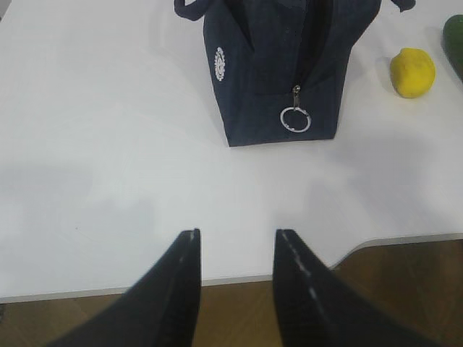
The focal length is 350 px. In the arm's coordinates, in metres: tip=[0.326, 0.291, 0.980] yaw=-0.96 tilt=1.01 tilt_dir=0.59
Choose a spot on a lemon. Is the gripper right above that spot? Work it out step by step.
Lemon: at (412, 68)
Where the gripper would land: below the picture
Offset right in the picture ≈ 0.218 m
Offset up in the picture ≈ 0.305 m
Picture right, in the arm's axes = (cos(yaw), sin(yaw)) = (cos(-0.96), sin(-0.96)) = (0.574, -0.819)
Picture up, in the arm's axes = (-sin(yaw), cos(yaw)) = (0.819, 0.574)
Move = offset right × picture right + offset up × picture up = 0.218 × (0.574, -0.819) + 0.305 × (0.819, 0.574) = (0.375, -0.003) m
Goal = tip + move = (0.326, 0.291) + (0.375, -0.003) = (0.701, 0.288) m
Length of the move = √(0.375² + (-0.003)²) = 0.375 m
Lined up (within 0.02 m)? 0.375 ≥ 0.02, so no
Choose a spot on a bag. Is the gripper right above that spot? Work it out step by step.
Bag: at (278, 53)
Where the gripper would land: below the picture
Offset right in the picture ≈ 0.039 m
Offset up in the picture ≈ 0.216 m
Picture right, in the arm's axes = (cos(yaw), sin(yaw)) = (cos(-0.96), sin(-0.96)) = (0.574, -0.819)
Picture up, in the arm's axes = (-sin(yaw), cos(yaw)) = (0.819, 0.574)
Move = offset right × picture right + offset up × picture up = 0.039 × (0.574, -0.819) + 0.216 × (0.819, 0.574) = (0.199, 0.092) m
Goal = tip + move = (0.326, 0.291) + (0.199, 0.092) = (0.525, 0.383) m
Length of the move = √(0.199² + 0.092²) = 0.219 m
Lined up (within 0.02 m)? 0.219 ≥ 0.02, so no
